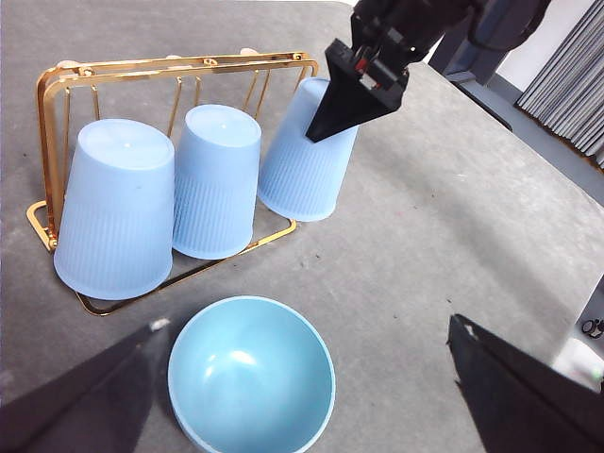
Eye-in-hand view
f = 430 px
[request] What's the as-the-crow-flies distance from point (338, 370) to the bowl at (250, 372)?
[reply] roughly 8.8 cm
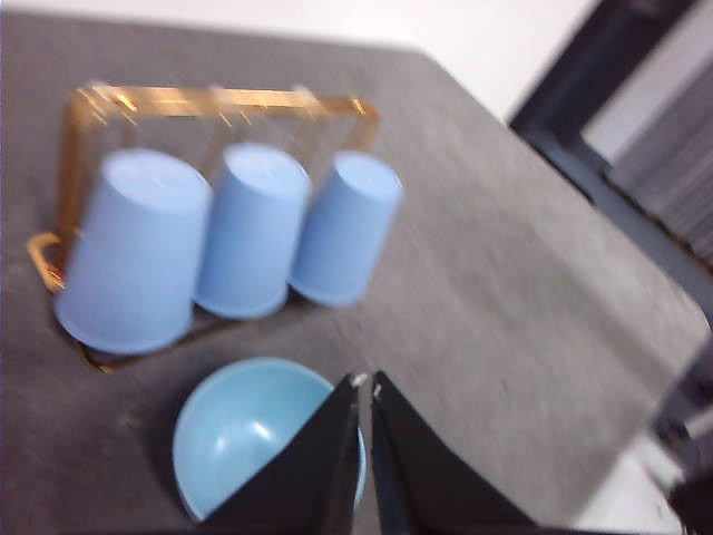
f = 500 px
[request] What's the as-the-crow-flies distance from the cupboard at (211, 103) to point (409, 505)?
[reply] roughly 31.3 cm
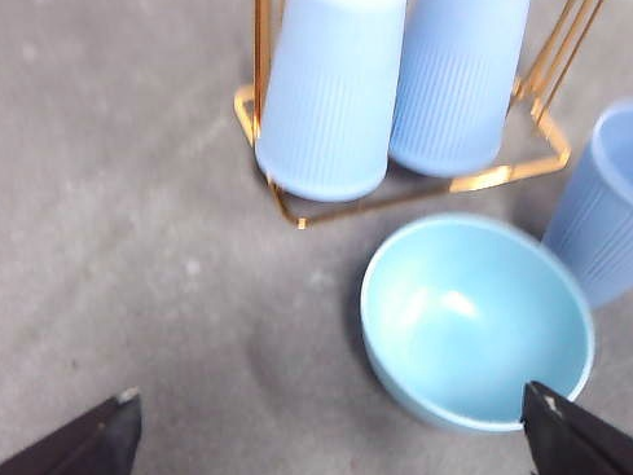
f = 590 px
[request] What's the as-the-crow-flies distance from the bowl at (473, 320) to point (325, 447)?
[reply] roughly 11.3 cm
